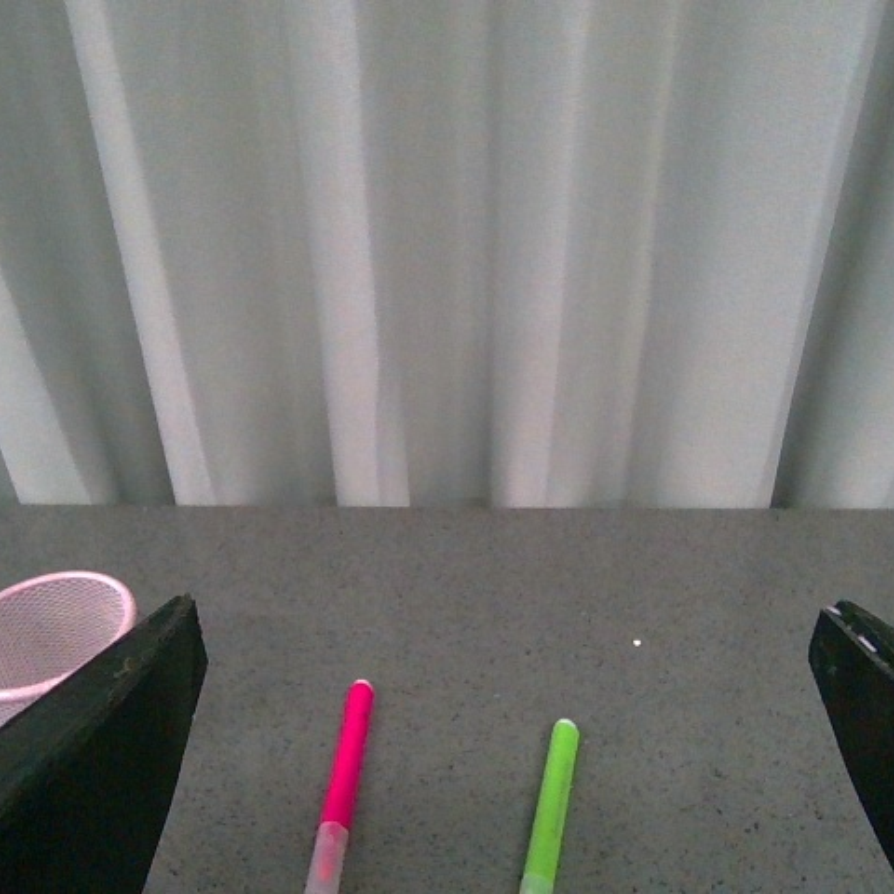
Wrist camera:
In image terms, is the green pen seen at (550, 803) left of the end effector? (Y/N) N
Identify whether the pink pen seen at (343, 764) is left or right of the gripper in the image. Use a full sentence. Relative to the gripper, the pink pen seen at (343, 764) is on the left.
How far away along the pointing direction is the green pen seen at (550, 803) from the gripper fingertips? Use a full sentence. The approach-axis offset between the TCP and the green pen seen at (550, 803) is 0.166 m.
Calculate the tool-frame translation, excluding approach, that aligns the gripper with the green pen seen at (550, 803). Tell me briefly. Go 0.052 m to the right and 0.279 m down.
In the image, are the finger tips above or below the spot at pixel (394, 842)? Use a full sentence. In the image, the finger tips are above the spot at pixel (394, 842).
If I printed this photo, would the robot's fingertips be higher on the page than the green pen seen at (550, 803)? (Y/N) Y.
